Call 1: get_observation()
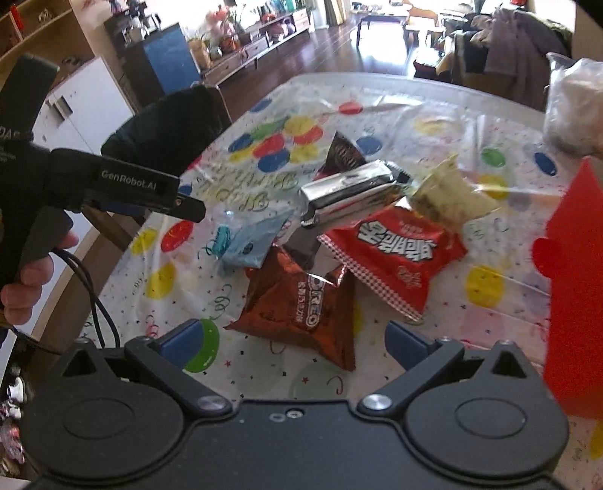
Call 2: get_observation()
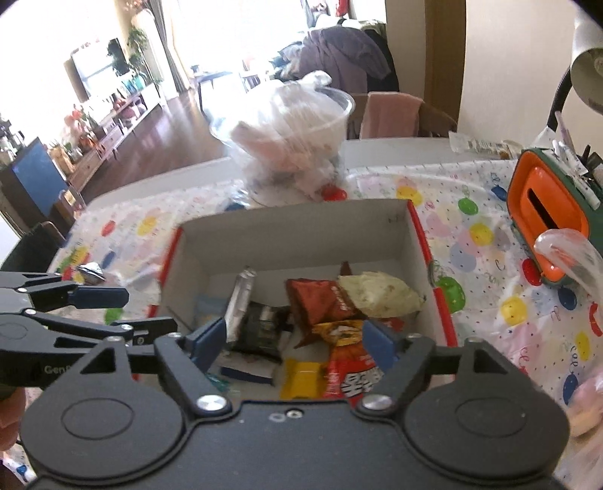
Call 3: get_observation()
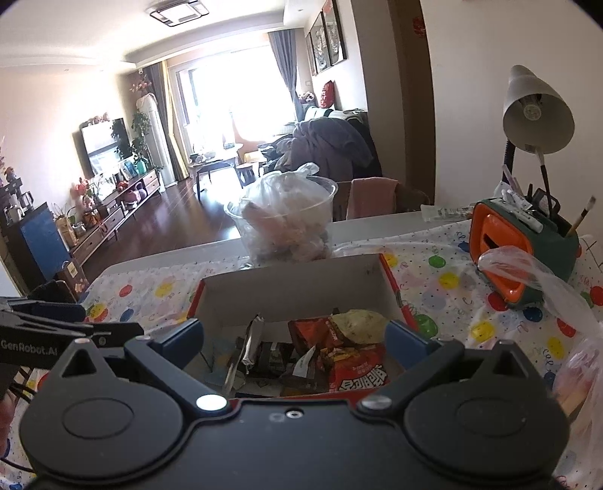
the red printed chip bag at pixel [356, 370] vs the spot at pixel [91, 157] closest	the red printed chip bag at pixel [356, 370]
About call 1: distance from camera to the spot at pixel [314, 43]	301 centimetres
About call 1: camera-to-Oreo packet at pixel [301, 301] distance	20 centimetres
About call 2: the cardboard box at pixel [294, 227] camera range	33 centimetres
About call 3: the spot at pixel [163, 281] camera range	64 centimetres
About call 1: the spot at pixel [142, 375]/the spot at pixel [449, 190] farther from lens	the spot at pixel [449, 190]
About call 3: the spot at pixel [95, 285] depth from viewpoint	67 centimetres
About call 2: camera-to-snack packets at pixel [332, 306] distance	29 centimetres
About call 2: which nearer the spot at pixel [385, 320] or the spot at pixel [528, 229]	the spot at pixel [385, 320]
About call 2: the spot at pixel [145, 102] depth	322 centimetres
